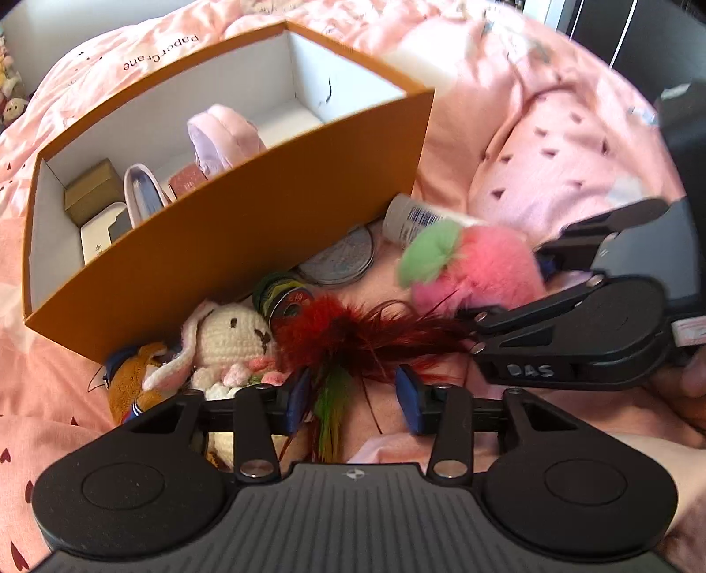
1. Is the round tin at <340, 260> out past 140 mm from the camera?
Yes
2. In this photo, does the fluffy pink strawberry at <468, 273> lie less than 80 mm from the point the shot was taken from?
No
3. Which is the closer of the two, the spot at pixel <311, 46> or the crocheted rabbit at <234, 340>?
crocheted rabbit at <234, 340>
4. Guess how far the pink bedspread at <574, 146> is from the lens. Report lengths in millimeters. Just the number.
208
